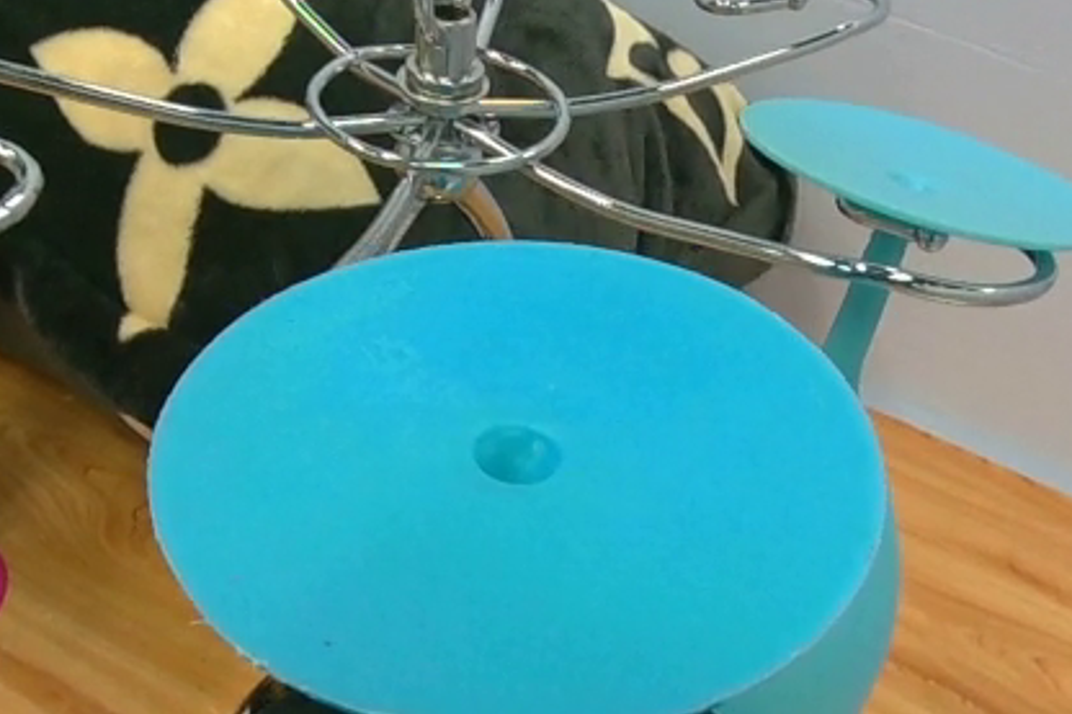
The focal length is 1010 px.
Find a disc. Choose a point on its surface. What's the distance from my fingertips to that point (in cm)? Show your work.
Where the fingertips would meet: pixel (513, 581), depth: about 14.9 cm
Disc: pixel (532, 493), depth: about 10.0 cm
Ahead = object depth - fingertip depth = 10.0 - 14.9 = -4.9 cm
Right of the fingertips: about 0.4 cm
Down from the fingertips: about -1.5 cm
Distance = sqrt(ahead^2 + right^2 + down^2) = sqrt((-4.9)^2 + 0.4^2 + (-1.5)^2) = 5.1 cm
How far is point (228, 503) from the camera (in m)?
0.095
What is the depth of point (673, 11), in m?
0.602
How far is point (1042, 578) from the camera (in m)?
0.601
